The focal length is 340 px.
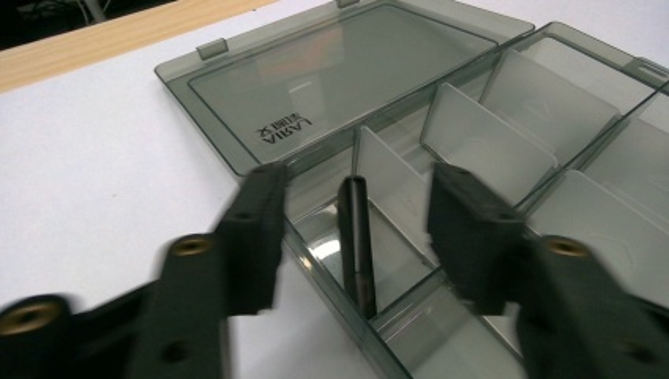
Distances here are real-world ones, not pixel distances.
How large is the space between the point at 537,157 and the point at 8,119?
0.28 metres

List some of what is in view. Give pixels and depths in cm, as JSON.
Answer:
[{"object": "dark rod", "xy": [358, 243], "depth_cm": 10.4}]

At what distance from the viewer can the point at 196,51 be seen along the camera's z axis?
0.23 meters

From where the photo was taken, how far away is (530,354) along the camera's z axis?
2.62 inches

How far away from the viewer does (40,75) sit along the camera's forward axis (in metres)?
0.24

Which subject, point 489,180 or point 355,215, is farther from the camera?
point 489,180

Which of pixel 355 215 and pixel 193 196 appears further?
pixel 193 196

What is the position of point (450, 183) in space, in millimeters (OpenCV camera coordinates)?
(29, -1, 85)

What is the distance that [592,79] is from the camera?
0.18 metres

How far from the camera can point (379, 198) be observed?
15.5 centimetres

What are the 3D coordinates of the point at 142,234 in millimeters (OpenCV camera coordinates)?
(-88, 21, 157)

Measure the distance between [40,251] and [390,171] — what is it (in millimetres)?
158

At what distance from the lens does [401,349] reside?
0.421 ft

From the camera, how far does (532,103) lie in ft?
0.58

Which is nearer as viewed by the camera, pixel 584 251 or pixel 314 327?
pixel 584 251

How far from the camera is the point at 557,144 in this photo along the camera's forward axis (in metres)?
0.17

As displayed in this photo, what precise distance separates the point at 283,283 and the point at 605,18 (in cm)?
33.1

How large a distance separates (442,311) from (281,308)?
64mm
